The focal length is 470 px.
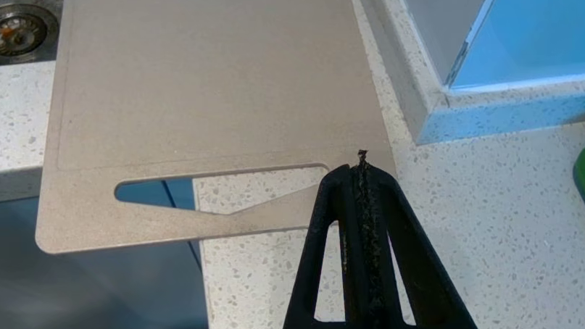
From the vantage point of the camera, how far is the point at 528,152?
33.7cm

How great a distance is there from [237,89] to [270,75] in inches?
1.09

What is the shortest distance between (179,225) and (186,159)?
0.048m

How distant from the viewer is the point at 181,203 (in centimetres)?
30.9

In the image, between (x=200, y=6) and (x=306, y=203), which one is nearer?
(x=306, y=203)

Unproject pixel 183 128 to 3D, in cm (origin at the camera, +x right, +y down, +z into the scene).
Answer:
(-7.6, -2.4, 33.1)

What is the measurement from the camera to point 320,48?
0.374 metres

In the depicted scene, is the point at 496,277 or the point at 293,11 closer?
the point at 496,277

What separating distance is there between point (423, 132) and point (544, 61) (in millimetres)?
88

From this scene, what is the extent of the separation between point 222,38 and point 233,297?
8.08 inches

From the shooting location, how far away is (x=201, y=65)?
0.361m

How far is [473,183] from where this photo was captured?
0.321 metres

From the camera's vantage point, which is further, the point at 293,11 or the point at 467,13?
the point at 293,11

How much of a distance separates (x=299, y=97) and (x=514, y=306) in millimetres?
202

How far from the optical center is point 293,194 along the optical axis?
30.9 centimetres

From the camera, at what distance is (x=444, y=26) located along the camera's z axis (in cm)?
29.4

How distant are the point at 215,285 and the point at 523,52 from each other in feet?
0.778

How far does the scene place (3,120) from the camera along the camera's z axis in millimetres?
338

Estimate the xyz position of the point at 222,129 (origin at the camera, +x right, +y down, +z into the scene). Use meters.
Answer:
(-0.049, -0.024, 0.331)

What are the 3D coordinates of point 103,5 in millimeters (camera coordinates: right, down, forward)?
(-152, -128, 391)

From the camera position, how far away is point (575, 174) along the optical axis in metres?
0.325
